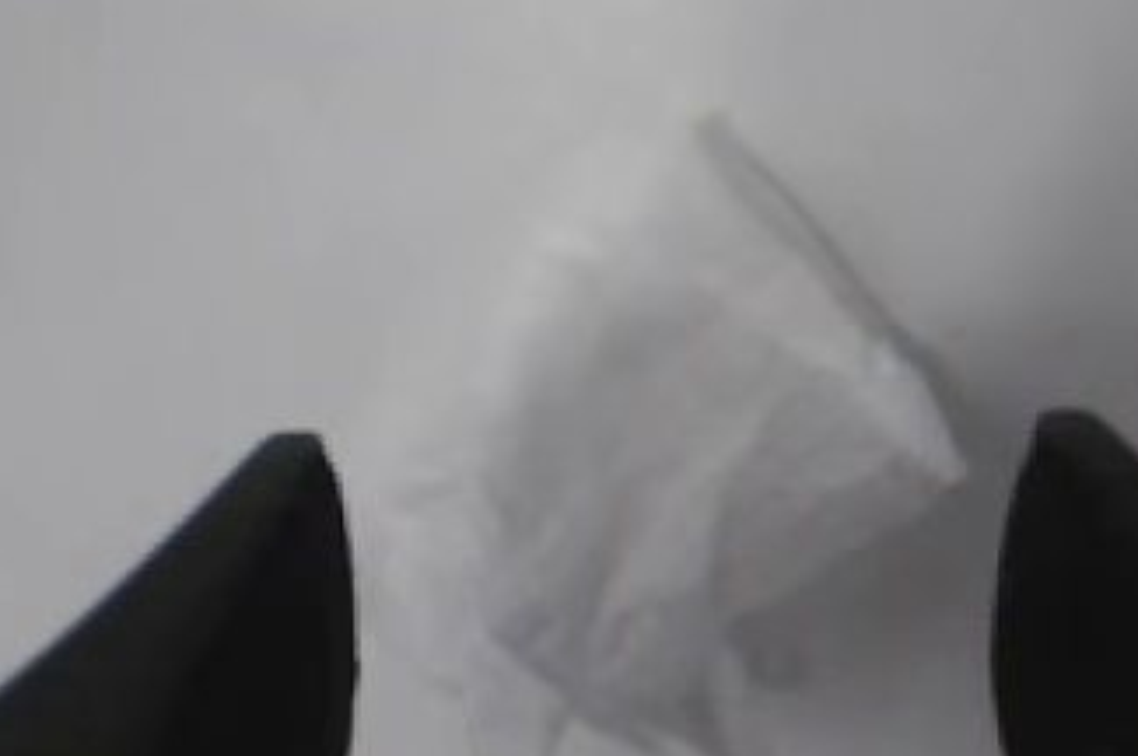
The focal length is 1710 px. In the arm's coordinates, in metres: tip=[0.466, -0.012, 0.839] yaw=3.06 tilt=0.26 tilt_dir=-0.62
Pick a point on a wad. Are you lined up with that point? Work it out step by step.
Wad: pixel (670, 460)
Where the gripper would land: (792, 291)
Offset right in the picture ≈ -0.012 m
Offset up in the picture ≈ -0.020 m
Picture right, in the arm's axes = (cos(yaw), sin(yaw)) = (cos(3.06), sin(3.06)) = (-0.997, 0.082)
Picture up, in the arm's axes = (-sin(yaw), cos(yaw)) = (-0.082, -0.997)
Move = offset right × picture right + offset up × picture up = -0.012 × (-0.997, 0.082) + (-0.020) × (-0.082, -0.997) = (0.014, 0.019) m
New position = tip + move = (0.466, -0.012) + (0.014, 0.019) = (0.480, 0.007) m
Length of the move = √(0.014² + 0.019²) = 0.024 m
Lined up (within 0.02 m)? 0.024 ≥ 0.02, so no
